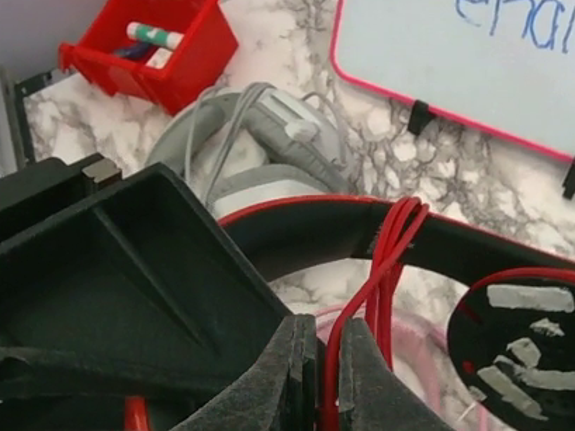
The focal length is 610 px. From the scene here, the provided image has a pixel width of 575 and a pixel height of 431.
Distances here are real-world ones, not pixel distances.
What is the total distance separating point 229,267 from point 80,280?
38mm

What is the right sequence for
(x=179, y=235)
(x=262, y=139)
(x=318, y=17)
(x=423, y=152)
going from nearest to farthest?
(x=179, y=235) < (x=262, y=139) < (x=423, y=152) < (x=318, y=17)

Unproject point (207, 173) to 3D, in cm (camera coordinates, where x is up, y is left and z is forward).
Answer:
(3.6, 6.7, 53.9)

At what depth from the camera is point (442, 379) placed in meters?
0.466

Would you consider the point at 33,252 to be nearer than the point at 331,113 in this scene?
Yes

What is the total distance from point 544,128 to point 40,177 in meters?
0.441

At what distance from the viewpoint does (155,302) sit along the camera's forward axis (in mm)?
159

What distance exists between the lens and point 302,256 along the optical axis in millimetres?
215

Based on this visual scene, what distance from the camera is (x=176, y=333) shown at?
0.155 metres

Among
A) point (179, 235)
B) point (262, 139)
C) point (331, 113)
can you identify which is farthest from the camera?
point (331, 113)

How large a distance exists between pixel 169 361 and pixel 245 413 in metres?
0.068

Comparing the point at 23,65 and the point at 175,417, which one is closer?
the point at 175,417

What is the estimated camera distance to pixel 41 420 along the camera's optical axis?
0.173 meters

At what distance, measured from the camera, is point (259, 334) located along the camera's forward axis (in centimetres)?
15.8

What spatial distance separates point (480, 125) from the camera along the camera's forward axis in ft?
1.763

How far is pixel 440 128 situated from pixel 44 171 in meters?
0.465

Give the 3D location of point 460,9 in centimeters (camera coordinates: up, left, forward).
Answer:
(17.7, -14.9, 52.0)

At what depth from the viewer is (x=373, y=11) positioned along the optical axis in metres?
0.570

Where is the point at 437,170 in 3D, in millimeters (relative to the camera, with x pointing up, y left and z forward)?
(42, -141, 560)

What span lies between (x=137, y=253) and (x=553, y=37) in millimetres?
435

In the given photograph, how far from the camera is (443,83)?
0.547 m

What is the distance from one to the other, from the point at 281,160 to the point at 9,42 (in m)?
0.436
